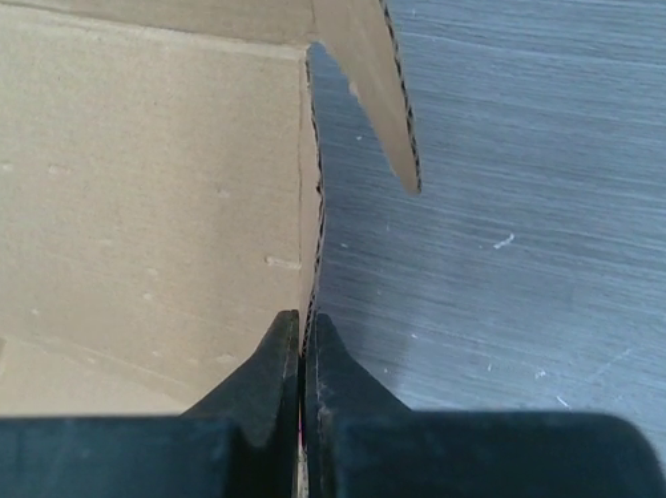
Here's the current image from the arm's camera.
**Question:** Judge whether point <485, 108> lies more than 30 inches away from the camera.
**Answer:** nope

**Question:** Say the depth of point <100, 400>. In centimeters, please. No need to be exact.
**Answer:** 33

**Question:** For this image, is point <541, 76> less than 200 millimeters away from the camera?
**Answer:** nope

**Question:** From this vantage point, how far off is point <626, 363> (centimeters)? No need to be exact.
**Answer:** 27

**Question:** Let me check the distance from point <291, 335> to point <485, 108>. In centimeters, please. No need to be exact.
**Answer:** 22

